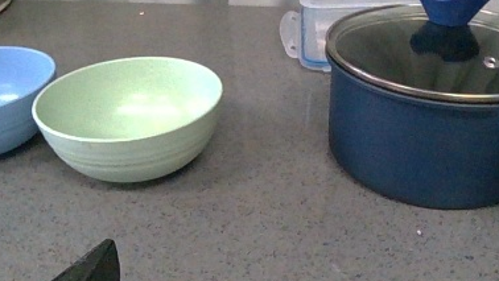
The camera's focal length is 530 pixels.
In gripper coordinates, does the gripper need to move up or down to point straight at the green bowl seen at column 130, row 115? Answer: down
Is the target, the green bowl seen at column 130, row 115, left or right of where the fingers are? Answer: left
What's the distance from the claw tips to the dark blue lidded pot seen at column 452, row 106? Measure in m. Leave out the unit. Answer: 0.228
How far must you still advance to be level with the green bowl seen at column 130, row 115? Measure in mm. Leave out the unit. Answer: 310
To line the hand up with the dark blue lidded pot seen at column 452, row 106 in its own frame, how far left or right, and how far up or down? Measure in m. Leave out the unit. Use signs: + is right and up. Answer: 0.090, -0.068
